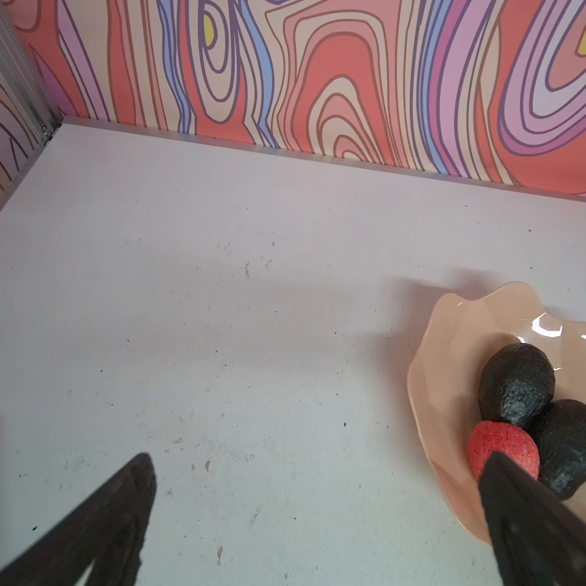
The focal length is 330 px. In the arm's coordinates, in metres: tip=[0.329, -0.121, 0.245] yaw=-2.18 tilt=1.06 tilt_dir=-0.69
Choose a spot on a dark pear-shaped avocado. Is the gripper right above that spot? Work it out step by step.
Dark pear-shaped avocado: pixel (518, 381)
Where the gripper would land: (270, 508)
Gap right in the image ≈ 0.223 m
Gap up in the image ≈ 0.092 m
Image right, in the arm's axes = (cos(yaw), sin(yaw)) = (cos(-2.18), sin(-2.18)) = (-0.572, -0.820)
Image up, in the arm's axes = (-sin(yaw), cos(yaw)) = (0.820, -0.572)
Move = gap right · image right + gap up · image up = 0.223 · (-0.572, -0.820) + 0.092 · (0.820, -0.572) = (-0.052, -0.235) m
New position = tip + move = (0.329, -0.121) + (-0.052, -0.235) = (0.277, -0.356) m
Distance to move = √((-0.052)² + (-0.235)²) = 0.241 m
Lined up (within 0.02 m)? 0.241 ≥ 0.02, so no
